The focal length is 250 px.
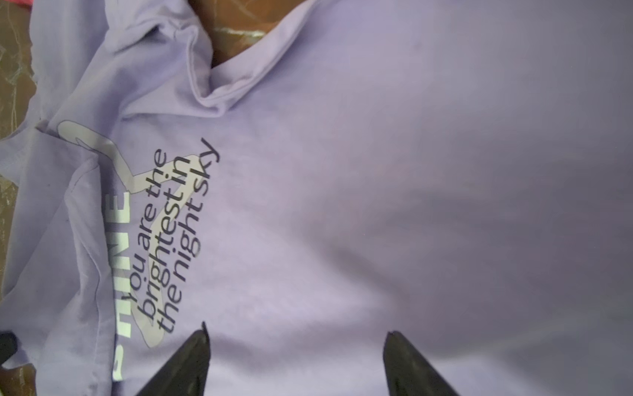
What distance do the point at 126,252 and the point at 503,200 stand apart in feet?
0.825

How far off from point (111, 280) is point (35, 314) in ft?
0.204

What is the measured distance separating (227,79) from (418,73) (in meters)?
0.115

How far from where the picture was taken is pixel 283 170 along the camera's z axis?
14.9cm

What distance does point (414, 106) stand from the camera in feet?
0.422

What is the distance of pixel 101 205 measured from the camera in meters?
0.203

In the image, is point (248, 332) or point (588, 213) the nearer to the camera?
point (588, 213)

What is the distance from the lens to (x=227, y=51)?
16.3cm

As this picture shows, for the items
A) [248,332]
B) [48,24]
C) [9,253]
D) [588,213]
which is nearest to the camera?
[588,213]

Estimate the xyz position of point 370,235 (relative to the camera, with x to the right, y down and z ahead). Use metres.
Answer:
(0.027, 0.019, 0.135)

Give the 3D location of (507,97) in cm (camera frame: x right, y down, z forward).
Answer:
(8.3, -4.1, 11.7)

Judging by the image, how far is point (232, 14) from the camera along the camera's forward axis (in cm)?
16.2

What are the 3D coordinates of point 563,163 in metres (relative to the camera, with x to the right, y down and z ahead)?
(0.100, -0.013, 0.112)

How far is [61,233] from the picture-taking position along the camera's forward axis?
0.192 m

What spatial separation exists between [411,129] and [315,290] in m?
0.095

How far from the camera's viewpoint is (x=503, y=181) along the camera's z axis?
11.7 cm

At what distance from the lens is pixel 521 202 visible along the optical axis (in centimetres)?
11.6

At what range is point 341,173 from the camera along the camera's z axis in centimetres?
13.9

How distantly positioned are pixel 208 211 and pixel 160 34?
0.410ft

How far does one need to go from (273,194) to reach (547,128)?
131mm

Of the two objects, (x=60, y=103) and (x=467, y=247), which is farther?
(x=60, y=103)

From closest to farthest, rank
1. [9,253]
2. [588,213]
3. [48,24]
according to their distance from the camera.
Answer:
[588,213] → [9,253] → [48,24]

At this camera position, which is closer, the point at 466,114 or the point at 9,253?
the point at 466,114
